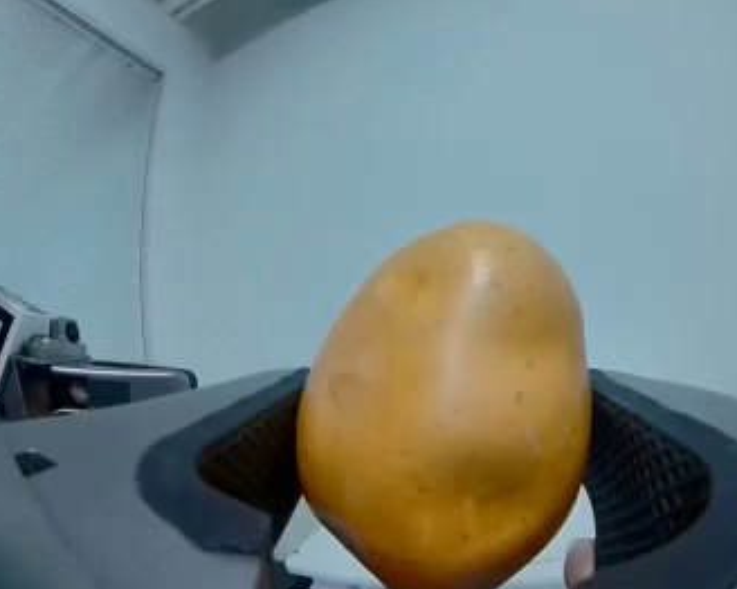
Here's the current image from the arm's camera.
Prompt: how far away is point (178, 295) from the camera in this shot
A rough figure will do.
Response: 134cm.

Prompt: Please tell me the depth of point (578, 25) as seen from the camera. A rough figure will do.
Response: 78cm.

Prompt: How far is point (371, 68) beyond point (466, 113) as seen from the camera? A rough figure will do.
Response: 16cm.

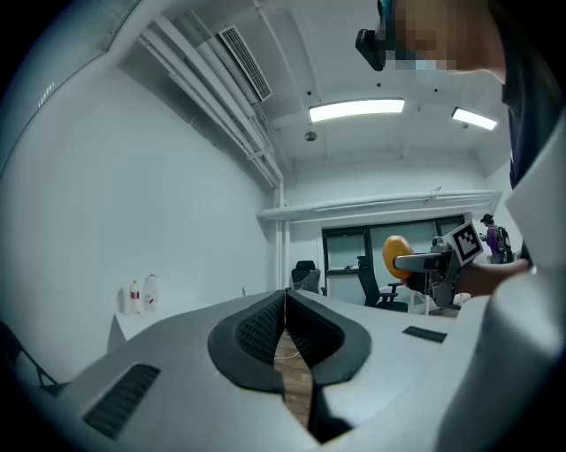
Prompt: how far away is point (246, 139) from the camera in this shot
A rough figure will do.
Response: 166cm.

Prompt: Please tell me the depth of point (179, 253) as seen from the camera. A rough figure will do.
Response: 104cm.

